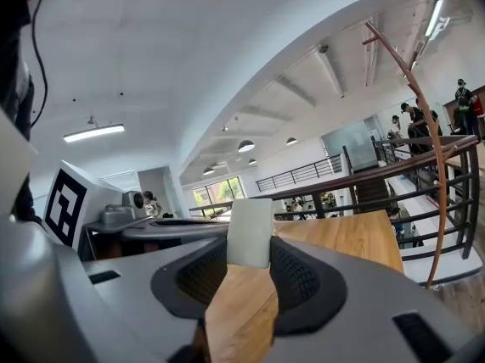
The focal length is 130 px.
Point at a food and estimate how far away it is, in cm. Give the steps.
Position in the image: (251, 231)
Edge pixels: (228, 229), (271, 234)
Span in pixels = sqrt((271 - 228)^2 + (234 - 229)^2) = 43 px
Actual span ≈ 3.6 cm
Distance = focal length * actual span / span in pixels = 130 * 3.6 / 43 = 10.9 cm
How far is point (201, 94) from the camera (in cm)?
174.3
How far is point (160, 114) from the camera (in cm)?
269.1
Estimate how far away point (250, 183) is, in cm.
730.2
